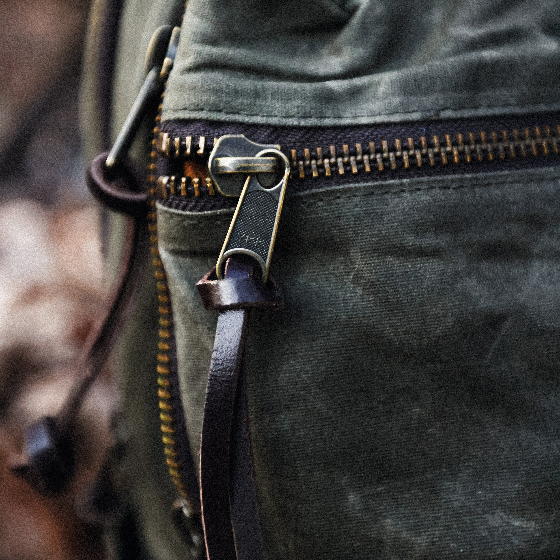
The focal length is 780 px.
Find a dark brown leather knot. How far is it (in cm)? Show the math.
Location: (239, 293)
Endpoints: (196, 287), (283, 297)
Span in pixels = √((283 − 196)² + (297 − 287)²) = 88 px
True span ≈ 2.1 cm
Depth = focal length × true span ÷ span in pixels = 780 × 2.1 ÷ 88 = 18.6 cm
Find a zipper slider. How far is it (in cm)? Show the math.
Location: (251, 198)
Endpoints: (244, 136), (263, 281)
Span in pixels = √((263 − 244)² + (281 − 136)²) = 146 px
True span ≈ 3.6 cm
Depth = focal length × true span ÷ span in pixels = 780 × 3.6 ÷ 146 = 19.2 cm
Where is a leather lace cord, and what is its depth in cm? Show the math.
Location: (101, 334)
Endpoints: (45, 491), (131, 166)
Span in pixels = √((131 − 45)² + (491 − 166)²) = 336 px
True span ≈ 10.4 cm
Depth = focal length × true span ÷ span in pixels = 780 × 10.4 ÷ 336 = 24.1 cm
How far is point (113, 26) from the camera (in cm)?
28.1
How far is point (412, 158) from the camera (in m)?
0.201
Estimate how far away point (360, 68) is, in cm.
20.9
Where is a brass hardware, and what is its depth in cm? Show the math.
Location: (256, 218)
Endpoints: (222, 278), (278, 150)
Span in pixels = √((278 − 222)² + (278 − 150)²) = 140 px
True span ≈ 3.5 cm
Depth = focal length × true span ÷ span in pixels = 780 × 3.5 ÷ 140 = 19.5 cm
